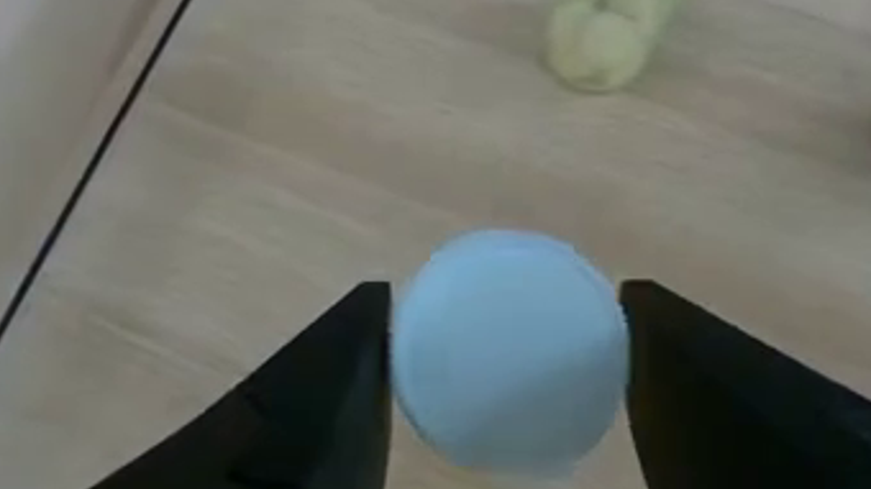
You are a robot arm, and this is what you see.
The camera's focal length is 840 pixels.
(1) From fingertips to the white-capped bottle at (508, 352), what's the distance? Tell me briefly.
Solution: The separation between the fingertips and the white-capped bottle at (508, 352) measures 1.8 cm.
